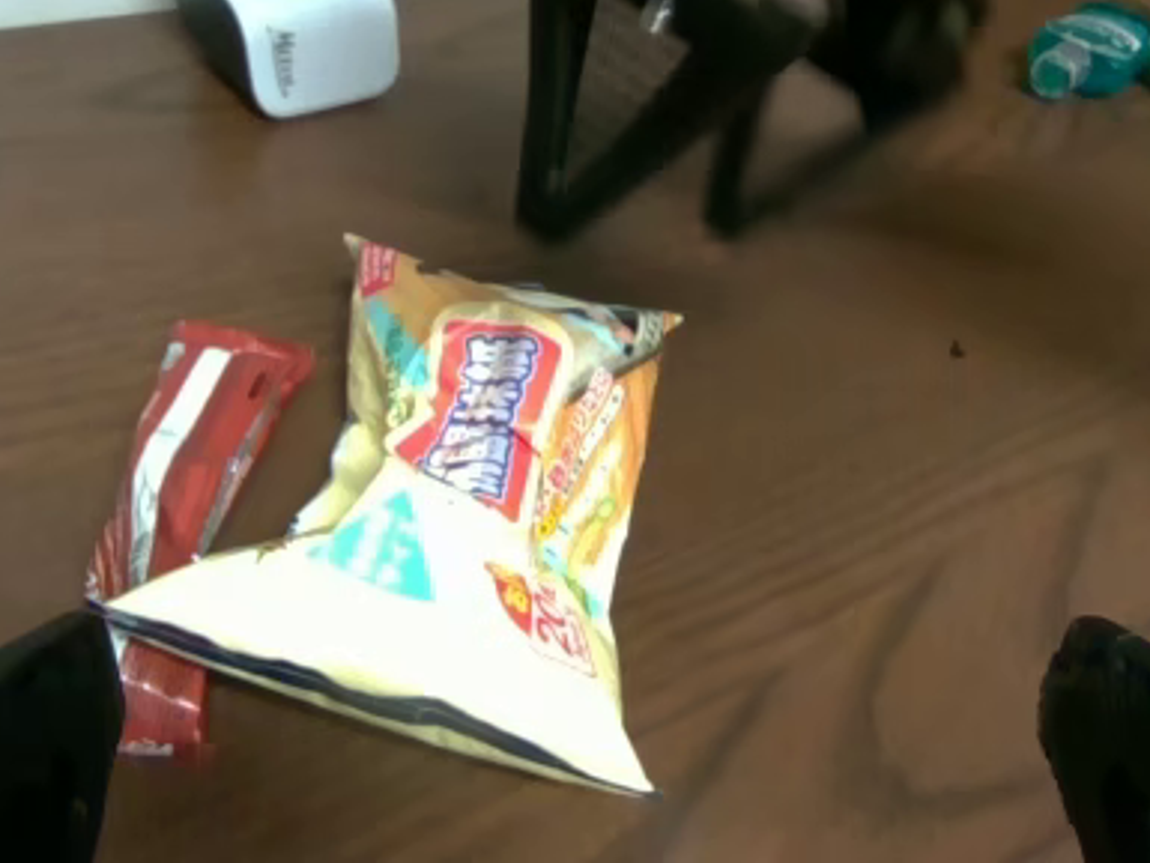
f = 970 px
Q: From the camera's viewpoint, should the bottle @ <1088, 55> be moved left or right to close the sideways gap to the packet @ <419, 613>?
A: left
Q: Quick one: tapping the bottle @ <1088, 55> to move it nearer the packet @ <419, 613>. left or right side, as seen in the image?
A: right
Q: Sorting the bottle @ <1088, 55> and the packet @ <419, 613> by pixel row counted from the top, largest first, which ends up first in the list: the bottle @ <1088, 55> or the packet @ <419, 613>?
A: the packet
